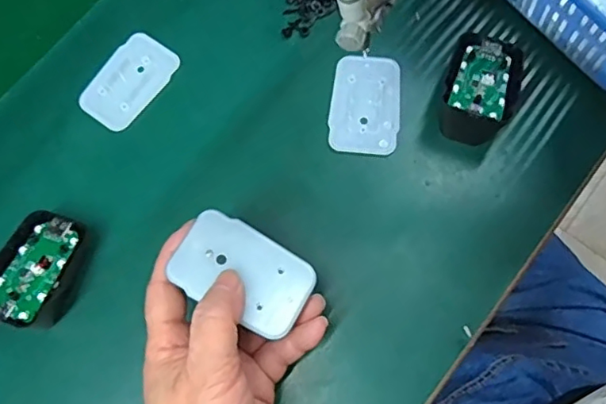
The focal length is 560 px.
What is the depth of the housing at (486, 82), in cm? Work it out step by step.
Edge pixels: (497, 38), (467, 145)
True size ≈ 7.1 cm
Size in pixels = √((497 - 467)² + (145 - 38)²) = 111 px
Depth = focal length × true size / size in pixels = 560 × 7.1 / 111 = 35.8 cm
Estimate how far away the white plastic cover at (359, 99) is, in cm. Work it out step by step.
Edge pixels: (365, 54), (365, 155)
True size ≈ 6.8 cm
Size in pixels = 155 - 54 = 101 px
Depth = focal length × true size / size in pixels = 560 × 6.8 / 101 = 37.7 cm
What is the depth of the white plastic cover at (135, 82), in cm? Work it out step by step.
Edge pixels: (161, 44), (98, 122)
True size ≈ 7.2 cm
Size in pixels = √((161 - 98)² + (122 - 44)²) = 100 px
Depth = focal length × true size / size in pixels = 560 × 7.2 / 100 = 40.3 cm
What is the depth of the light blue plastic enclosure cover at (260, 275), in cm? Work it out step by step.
Edge pixels: (181, 241), (301, 310)
True size ≈ 7.0 cm
Size in pixels = √((301 - 181)² + (310 - 241)²) = 138 px
Depth = focal length × true size / size in pixels = 560 × 7.0 / 138 = 28.4 cm
